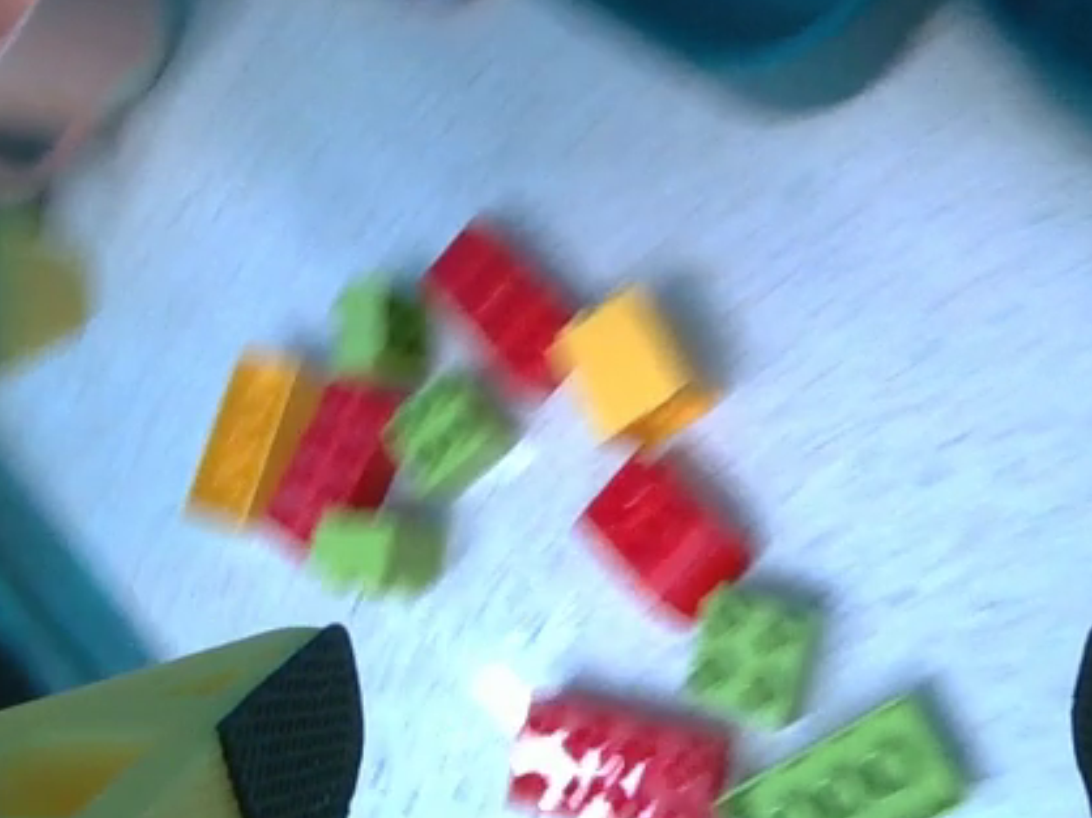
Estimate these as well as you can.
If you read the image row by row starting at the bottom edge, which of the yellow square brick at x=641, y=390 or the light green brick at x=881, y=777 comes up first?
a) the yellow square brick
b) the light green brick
b) the light green brick
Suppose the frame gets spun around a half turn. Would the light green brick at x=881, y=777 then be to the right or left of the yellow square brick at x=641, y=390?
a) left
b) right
a) left
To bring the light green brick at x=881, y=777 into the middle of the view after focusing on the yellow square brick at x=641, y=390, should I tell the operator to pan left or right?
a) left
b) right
b) right
